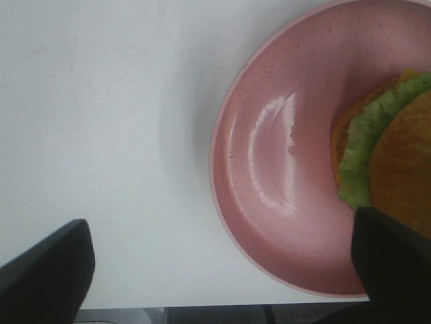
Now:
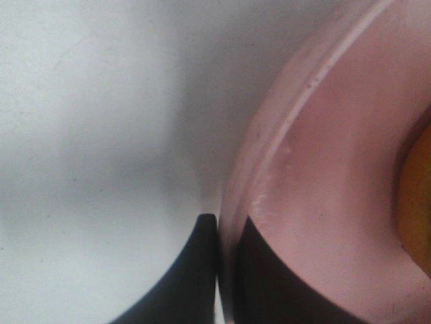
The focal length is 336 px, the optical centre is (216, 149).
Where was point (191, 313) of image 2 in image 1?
on the gripper
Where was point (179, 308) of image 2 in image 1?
on the gripper
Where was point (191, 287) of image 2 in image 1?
on the gripper
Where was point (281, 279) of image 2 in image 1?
on the gripper
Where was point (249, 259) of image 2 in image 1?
on the gripper
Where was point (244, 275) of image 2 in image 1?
on the gripper
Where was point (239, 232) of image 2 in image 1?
on the gripper
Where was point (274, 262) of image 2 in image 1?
on the gripper
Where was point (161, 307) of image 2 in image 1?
on the gripper
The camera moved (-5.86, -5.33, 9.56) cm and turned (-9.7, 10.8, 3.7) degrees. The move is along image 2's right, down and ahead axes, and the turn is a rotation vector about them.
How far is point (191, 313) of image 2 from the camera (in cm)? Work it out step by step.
Match in image 1: it moves with the camera, so can't triangulate
Depth ~ 6.2 cm
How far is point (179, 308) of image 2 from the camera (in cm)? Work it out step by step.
Match in image 1: it moves with the camera, so can't triangulate
Depth ~ 6.3 cm
